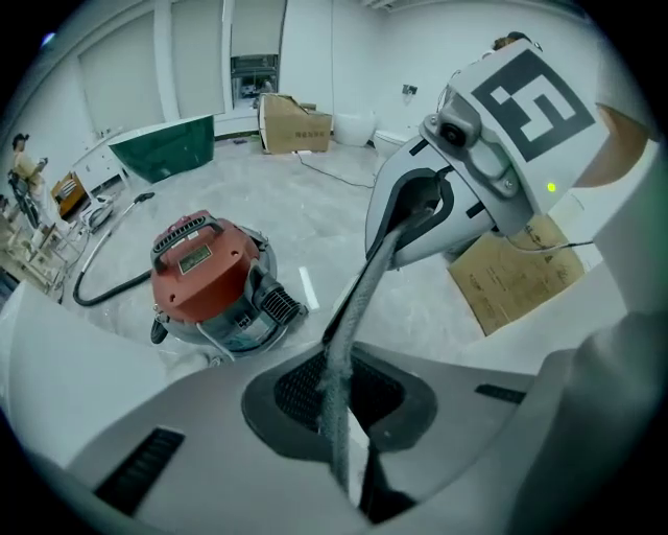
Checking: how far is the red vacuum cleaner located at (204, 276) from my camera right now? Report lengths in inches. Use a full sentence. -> The distance from the camera to the red vacuum cleaner located at (204, 276) is 7.9 inches.
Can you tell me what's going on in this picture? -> A wide, fisheye view shows a white room with cardboard boxes, assorted equipment and a canister-style machine on a pale floor, while a gripper in the foreground holds a long grey strip of material.
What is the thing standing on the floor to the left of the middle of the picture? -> It's a red and grey vacuum cleaner.
